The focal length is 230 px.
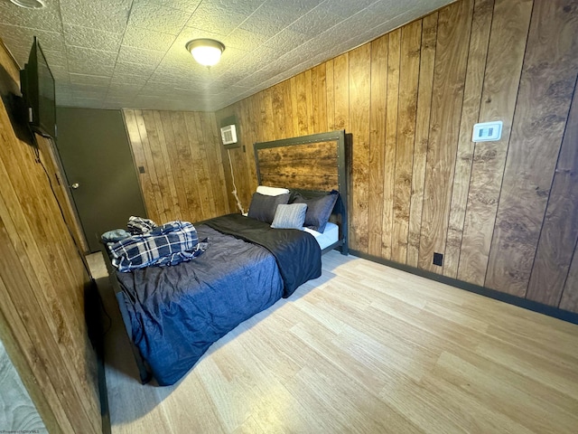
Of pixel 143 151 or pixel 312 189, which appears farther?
pixel 143 151

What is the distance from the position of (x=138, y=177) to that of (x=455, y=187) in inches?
176

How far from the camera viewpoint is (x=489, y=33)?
157cm

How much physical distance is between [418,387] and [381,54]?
255 centimetres

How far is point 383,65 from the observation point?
6.92ft

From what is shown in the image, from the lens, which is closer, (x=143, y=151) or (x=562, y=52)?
(x=562, y=52)

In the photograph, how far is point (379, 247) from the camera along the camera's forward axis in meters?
2.57

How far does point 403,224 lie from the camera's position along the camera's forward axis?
2320 mm

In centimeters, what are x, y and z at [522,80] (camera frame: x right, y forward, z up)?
(153, 151, 89)

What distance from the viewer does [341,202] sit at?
8.73 feet

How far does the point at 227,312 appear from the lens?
169 cm

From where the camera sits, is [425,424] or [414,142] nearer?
[425,424]

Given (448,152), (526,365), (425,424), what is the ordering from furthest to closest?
(448,152), (526,365), (425,424)

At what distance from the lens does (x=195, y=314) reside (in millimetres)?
1516

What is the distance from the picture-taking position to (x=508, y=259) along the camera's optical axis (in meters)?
1.77

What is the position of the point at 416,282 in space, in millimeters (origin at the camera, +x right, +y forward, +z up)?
(1220, 2209, -625)

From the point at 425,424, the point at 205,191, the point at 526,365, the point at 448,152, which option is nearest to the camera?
the point at 425,424

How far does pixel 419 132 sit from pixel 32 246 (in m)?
2.62

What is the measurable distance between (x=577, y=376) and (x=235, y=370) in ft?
6.26

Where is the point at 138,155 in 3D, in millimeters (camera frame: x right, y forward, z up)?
(-2538, 3906, 1029)

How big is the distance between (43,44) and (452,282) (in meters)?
3.85

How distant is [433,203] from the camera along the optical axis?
207 cm

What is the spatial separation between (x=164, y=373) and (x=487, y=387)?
1.79m
